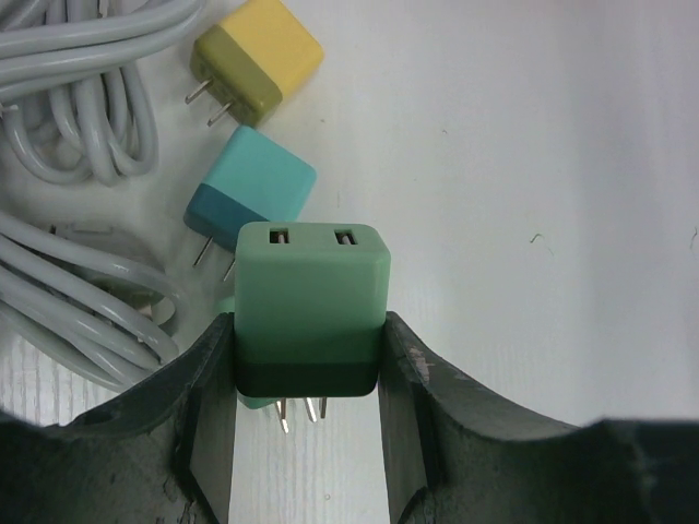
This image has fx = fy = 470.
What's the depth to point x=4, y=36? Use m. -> 0.130
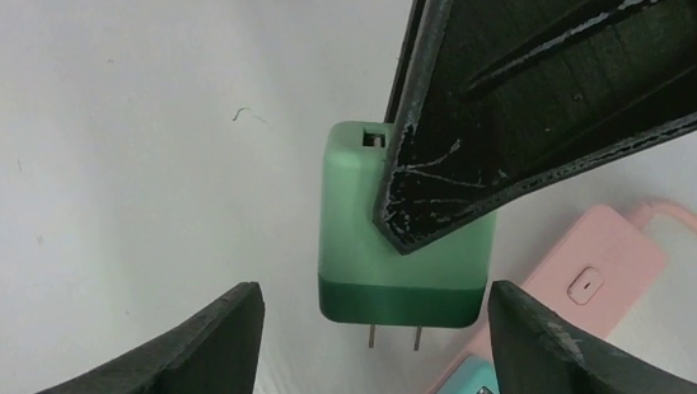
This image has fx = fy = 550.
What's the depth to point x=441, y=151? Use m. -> 0.109
